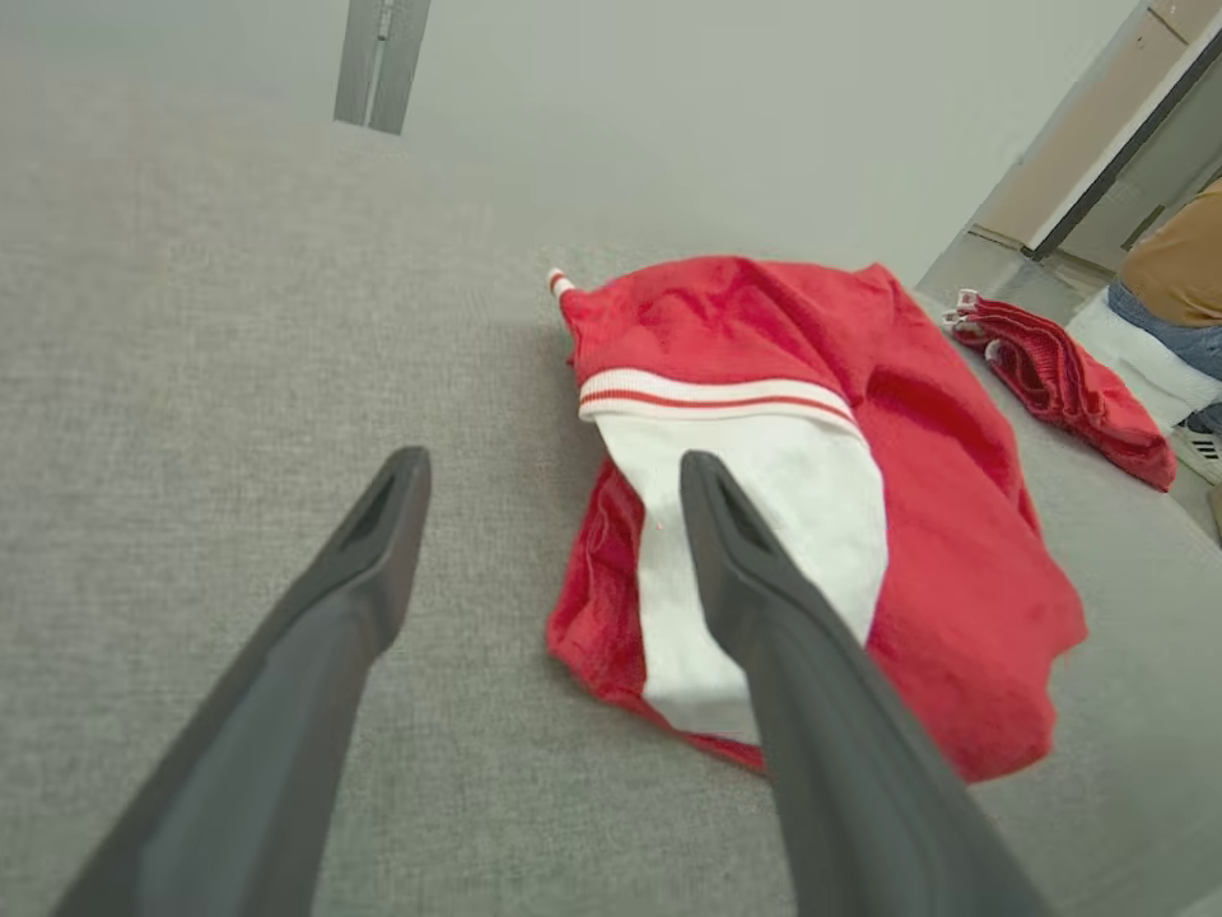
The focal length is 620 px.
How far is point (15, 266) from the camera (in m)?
0.192
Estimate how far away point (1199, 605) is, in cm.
35.5
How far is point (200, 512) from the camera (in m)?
0.161
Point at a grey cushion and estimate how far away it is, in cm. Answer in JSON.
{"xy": [112, 301], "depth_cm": 19.7}
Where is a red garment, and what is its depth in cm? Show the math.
Location: (1063, 383)
Edge pixels: (1041, 420), (1093, 359)
Apparent span = sqrt((1093 - 1041)^2 + (420 - 359)^2) = 80 px
Physical span: about 5.3 cm
Depth = focal length * physical span / apparent span = 620 * 5.3 / 80 = 41.1 cm
